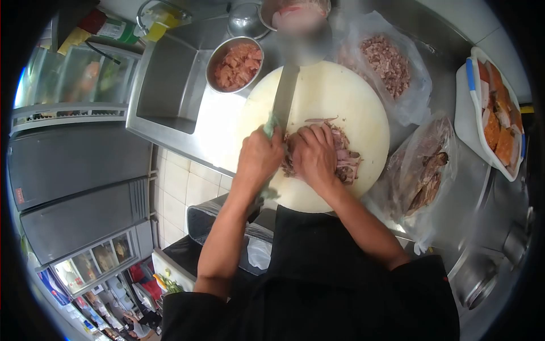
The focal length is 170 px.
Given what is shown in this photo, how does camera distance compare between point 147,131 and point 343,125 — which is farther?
point 147,131

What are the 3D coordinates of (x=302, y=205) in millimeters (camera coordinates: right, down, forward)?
(69, 94, 413)

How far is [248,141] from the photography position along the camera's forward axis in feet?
0.992

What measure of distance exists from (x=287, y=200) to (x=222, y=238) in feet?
0.636

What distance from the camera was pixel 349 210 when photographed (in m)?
0.303

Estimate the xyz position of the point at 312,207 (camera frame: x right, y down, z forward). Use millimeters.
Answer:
(94, 98, 409)

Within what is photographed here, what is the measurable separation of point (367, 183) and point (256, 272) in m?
0.881

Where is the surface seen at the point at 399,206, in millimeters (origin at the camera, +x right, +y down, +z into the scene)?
(331, 106, 362)

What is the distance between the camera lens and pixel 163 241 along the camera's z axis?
1811mm

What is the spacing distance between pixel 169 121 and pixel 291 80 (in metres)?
0.941

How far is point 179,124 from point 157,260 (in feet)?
2.802

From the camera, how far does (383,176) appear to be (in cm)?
36.9

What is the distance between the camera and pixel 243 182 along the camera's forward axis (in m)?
0.284

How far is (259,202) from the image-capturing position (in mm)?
335

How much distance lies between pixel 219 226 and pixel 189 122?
35.13 inches

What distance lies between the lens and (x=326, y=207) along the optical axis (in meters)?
0.399

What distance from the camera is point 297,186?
0.412 m

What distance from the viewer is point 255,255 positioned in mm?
1028

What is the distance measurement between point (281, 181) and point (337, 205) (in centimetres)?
15.0
